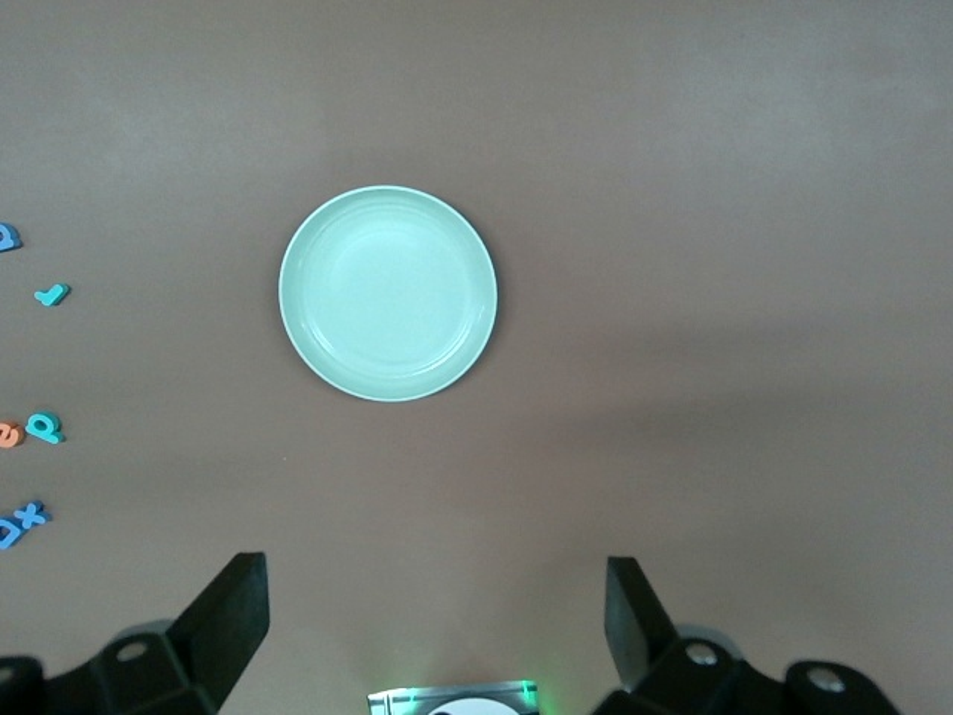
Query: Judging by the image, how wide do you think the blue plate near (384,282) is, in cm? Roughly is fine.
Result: about 20 cm
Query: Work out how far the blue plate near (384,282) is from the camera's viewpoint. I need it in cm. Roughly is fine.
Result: about 54 cm
